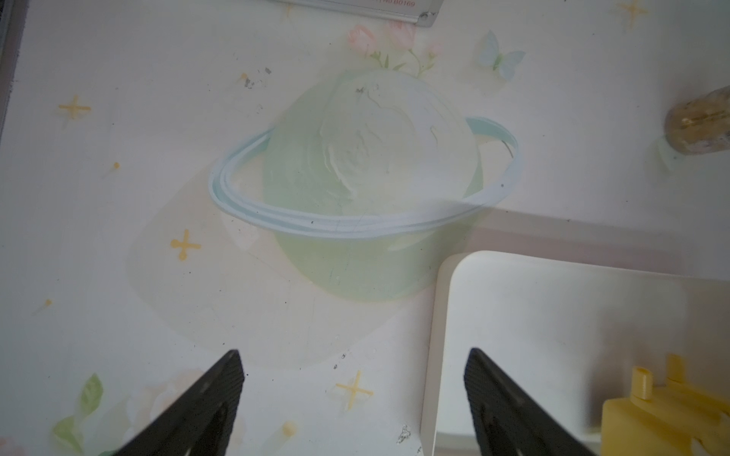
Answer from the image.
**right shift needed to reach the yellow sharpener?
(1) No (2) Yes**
(2)

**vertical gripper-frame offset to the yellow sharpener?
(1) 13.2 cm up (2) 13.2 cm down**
(2)

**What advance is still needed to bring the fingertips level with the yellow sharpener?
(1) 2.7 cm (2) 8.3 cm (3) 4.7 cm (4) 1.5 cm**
(3)

